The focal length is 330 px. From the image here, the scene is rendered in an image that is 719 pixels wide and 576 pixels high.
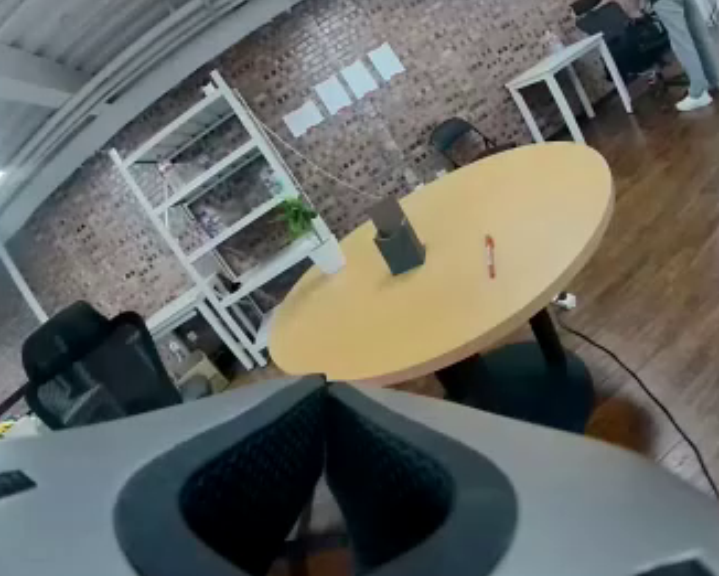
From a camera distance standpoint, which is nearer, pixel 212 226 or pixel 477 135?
pixel 212 226

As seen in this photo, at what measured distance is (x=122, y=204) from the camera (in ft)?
8.181

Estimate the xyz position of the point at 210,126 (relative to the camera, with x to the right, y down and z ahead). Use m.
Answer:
(-1.215, -1.278, 2.322)

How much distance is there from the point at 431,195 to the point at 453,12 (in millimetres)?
2429

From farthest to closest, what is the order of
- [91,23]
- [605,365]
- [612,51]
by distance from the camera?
[612,51] > [91,23] > [605,365]

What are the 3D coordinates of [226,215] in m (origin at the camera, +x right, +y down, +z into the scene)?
(-1.146, -0.599, 2.663)

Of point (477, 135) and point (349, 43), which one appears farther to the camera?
point (477, 135)

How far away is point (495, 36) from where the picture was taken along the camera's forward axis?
7.774 ft

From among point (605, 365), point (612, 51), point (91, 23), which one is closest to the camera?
point (605, 365)

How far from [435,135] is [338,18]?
1.305 meters

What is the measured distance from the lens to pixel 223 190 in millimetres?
2592

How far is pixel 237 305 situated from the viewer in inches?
114.12

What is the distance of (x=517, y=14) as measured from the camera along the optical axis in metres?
2.309

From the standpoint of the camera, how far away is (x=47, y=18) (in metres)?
1.143

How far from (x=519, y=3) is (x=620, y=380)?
328.4 centimetres

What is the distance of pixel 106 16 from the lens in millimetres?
1512

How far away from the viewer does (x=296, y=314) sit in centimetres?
93.1

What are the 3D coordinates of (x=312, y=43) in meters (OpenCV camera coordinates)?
(-0.370, -1.994, 2.237)

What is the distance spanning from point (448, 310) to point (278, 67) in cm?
264.3

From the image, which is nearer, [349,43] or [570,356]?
[570,356]

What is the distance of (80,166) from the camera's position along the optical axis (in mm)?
2315

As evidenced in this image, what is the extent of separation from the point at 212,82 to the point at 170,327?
2050 mm

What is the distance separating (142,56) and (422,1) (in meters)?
2.400
